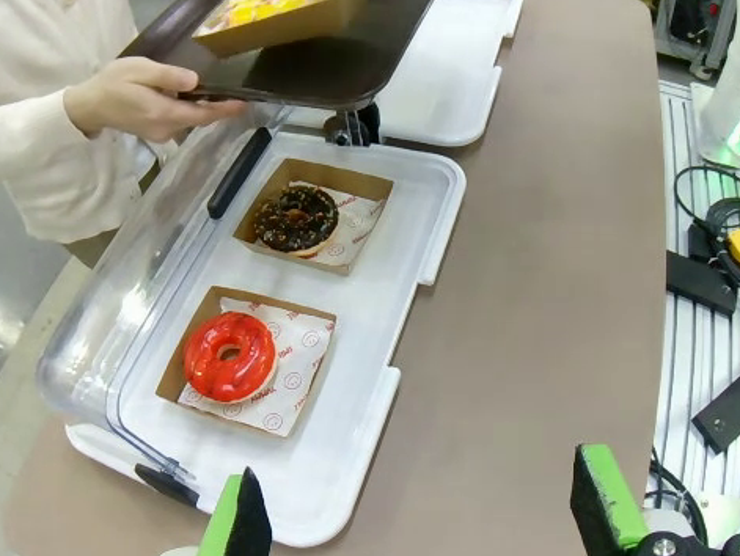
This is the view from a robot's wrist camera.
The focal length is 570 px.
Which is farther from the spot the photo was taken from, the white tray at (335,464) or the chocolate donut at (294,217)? The chocolate donut.
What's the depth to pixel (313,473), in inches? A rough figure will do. 19 inches.
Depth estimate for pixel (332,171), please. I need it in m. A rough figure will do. 0.66 meters.
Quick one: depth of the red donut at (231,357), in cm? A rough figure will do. 53 centimeters.
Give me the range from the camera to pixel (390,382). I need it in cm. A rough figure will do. 51 centimeters.
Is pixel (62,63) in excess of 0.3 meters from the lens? Yep.
